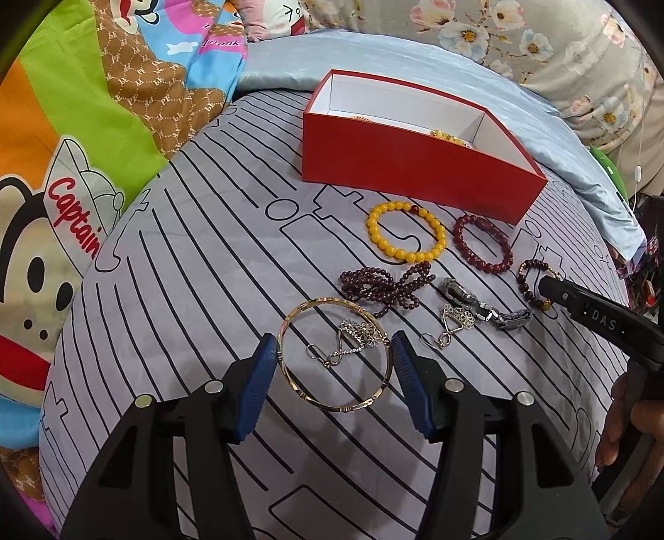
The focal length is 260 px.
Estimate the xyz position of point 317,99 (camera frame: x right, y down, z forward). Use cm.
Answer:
(-1.4, -16.6, 21.0)

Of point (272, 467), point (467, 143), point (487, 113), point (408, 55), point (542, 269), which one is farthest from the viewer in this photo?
point (408, 55)

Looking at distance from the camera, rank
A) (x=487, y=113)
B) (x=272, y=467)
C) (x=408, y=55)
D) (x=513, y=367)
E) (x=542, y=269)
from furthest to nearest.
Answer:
(x=408, y=55) > (x=487, y=113) > (x=542, y=269) > (x=513, y=367) > (x=272, y=467)

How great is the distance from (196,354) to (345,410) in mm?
91

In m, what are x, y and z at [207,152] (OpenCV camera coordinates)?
(-0.135, -0.127, 0.232)

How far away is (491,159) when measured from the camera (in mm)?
164

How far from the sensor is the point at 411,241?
19.0 centimetres

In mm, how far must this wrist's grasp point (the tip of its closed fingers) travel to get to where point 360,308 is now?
31

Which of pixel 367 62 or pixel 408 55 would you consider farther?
pixel 408 55

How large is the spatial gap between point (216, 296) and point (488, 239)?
8.96 inches

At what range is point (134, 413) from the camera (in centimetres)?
5.0

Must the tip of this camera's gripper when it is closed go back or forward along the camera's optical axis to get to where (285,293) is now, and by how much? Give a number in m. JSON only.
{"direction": "forward", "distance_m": 0.027}

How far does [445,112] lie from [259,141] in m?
0.26

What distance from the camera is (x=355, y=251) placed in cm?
17.9

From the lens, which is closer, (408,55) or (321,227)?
(321,227)

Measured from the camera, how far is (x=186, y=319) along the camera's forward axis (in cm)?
14.0

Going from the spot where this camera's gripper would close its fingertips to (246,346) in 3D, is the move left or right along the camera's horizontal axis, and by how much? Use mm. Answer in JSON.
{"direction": "left", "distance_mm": 49}

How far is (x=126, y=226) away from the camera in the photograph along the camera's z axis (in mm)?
171

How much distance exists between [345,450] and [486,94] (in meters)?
0.76

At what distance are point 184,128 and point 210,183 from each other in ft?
0.62

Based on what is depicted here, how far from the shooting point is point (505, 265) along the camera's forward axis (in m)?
0.18

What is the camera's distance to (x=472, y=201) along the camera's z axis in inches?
8.10

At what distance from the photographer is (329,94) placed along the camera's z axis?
284 mm

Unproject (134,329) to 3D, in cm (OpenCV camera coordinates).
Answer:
(-13.2, 4.0, 13.0)

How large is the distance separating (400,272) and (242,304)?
0.11m

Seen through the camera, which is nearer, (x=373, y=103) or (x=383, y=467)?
(x=383, y=467)

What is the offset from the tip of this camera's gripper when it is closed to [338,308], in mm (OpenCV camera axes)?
(4, -11, 26)
